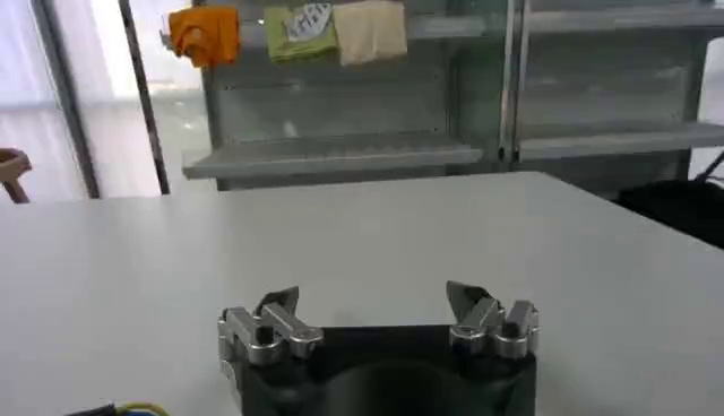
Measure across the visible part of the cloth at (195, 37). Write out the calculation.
Actual size ~ 18.4 cm
Opposite edges: (171, 40), (238, 32)
Apparent size = sqrt((238 - 171)**2 + (40 - 32)**2) = 67 px
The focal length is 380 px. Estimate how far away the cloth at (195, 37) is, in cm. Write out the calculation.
Depth = focal length * actual size / apparent size = 380 * 18.4 / 67 = 104.4 cm
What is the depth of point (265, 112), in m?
1.431
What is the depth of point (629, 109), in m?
1.488
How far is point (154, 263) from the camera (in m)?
0.358
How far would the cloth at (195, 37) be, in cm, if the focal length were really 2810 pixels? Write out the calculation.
Depth = focal length * actual size / apparent size = 2810 * 18.4 / 67 = 771.7 cm
